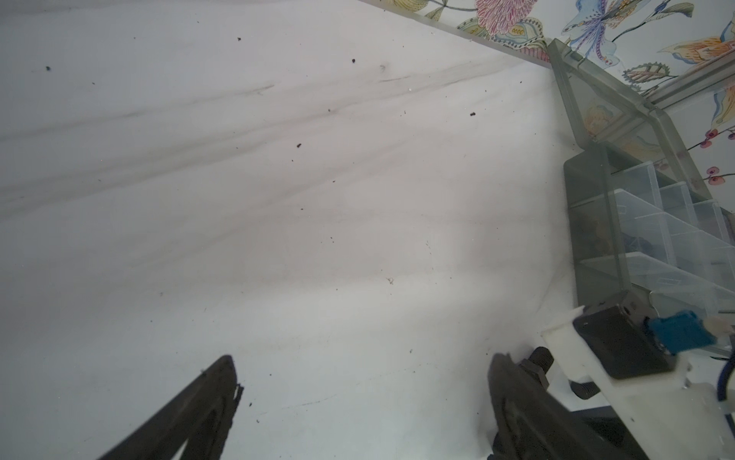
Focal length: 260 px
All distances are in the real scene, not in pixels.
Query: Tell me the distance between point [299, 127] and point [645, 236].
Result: Best guess: 39.2 centimeters.
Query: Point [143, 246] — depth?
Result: The camera is 15.5 centimeters from point [143, 246].
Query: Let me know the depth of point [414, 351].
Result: Looks like 20.0 centimeters.
